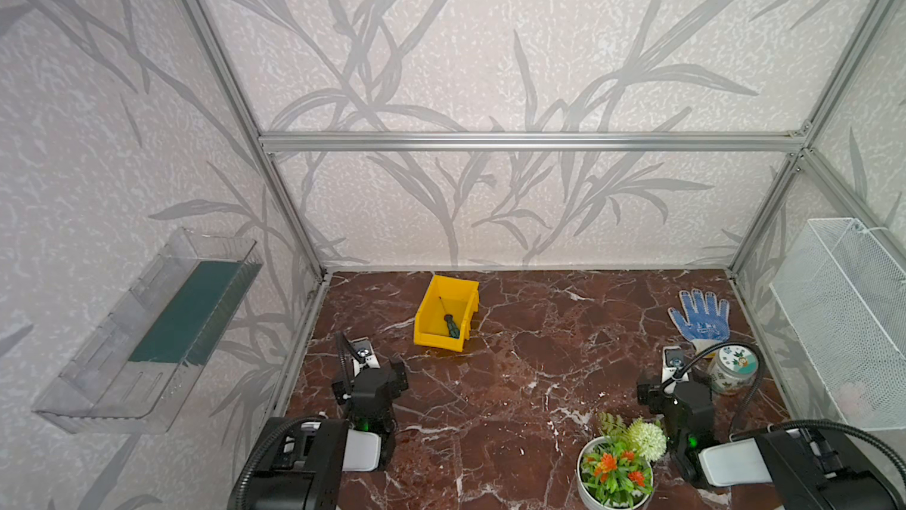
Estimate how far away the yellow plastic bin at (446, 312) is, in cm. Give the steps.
Physical span: about 18.4 cm
Opposite edges: (440, 347), (453, 277)
Apparent span = sqrt((453 - 440)^2 + (347 - 277)^2) = 71 px
Focal length: about 440 px
Depth = focal length * physical span / apparent span = 440 * 18.4 / 71 = 114.0 cm
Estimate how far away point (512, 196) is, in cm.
110.2
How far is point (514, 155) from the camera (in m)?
1.016
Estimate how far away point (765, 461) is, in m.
0.517
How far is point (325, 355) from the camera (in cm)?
106.0
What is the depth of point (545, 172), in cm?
105.1
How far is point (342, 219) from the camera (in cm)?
114.4
